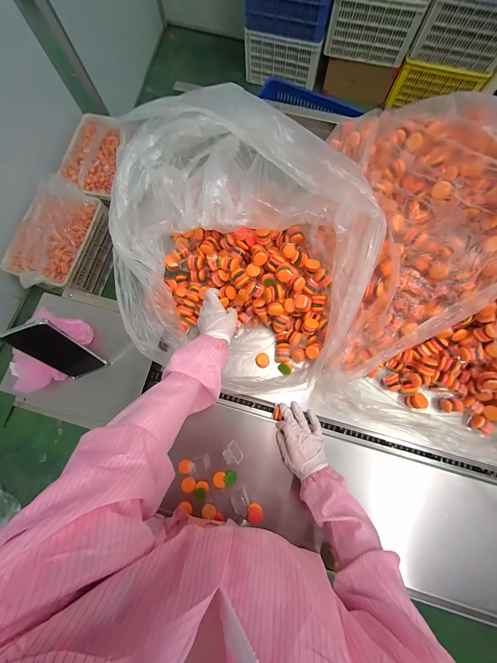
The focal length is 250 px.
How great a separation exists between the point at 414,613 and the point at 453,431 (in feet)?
1.065

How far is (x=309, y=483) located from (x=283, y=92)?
1.474 meters

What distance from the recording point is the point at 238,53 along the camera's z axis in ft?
6.417

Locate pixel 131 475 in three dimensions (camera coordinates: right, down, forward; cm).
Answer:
(-12.5, 15.4, 26.4)

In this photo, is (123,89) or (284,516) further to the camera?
(123,89)

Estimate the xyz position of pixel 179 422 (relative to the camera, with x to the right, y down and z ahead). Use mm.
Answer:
(-105, 138, 375)

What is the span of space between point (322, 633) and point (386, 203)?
0.611 meters

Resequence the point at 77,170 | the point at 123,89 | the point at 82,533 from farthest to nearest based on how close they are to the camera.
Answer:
the point at 123,89
the point at 77,170
the point at 82,533

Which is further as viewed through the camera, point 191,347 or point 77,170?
point 77,170

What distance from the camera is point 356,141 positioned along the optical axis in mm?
525

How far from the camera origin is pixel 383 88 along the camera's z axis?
1.552 m

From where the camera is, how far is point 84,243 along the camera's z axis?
1212mm

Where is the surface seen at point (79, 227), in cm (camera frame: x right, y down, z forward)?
(-81.9, -50.7, 120.0)

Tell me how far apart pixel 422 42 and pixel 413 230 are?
5.716ft

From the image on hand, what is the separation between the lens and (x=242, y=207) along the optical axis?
426mm

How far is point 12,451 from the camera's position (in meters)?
1.285

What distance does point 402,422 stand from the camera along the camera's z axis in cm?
49.5

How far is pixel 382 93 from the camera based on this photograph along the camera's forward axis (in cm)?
157.6

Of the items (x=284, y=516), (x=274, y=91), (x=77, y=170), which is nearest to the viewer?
(x=284, y=516)

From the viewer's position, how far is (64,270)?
1.189 meters

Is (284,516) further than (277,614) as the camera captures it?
Yes

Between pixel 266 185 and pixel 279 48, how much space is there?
5.705 ft

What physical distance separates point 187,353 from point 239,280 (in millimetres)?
186
